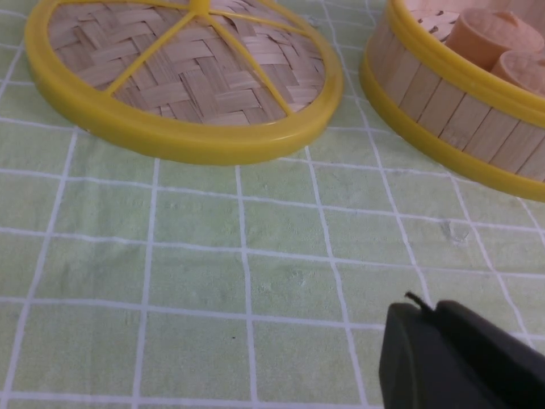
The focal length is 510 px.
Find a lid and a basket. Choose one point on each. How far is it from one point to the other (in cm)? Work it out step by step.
Lid: pixel (200, 84), depth ≈ 30.3 cm
Basket: pixel (461, 122), depth ≈ 32.6 cm
Difference in the image plane ≈ 16.5 cm
Depth difference = 32.6 − 30.3 = 2.3 cm
Straight-line distance = √(difference in the image plane² + depth difference²) = √(16.5² + 2.3²) = 16.7 cm
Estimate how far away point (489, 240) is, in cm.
30.2
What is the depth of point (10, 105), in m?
0.293
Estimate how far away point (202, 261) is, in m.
0.245
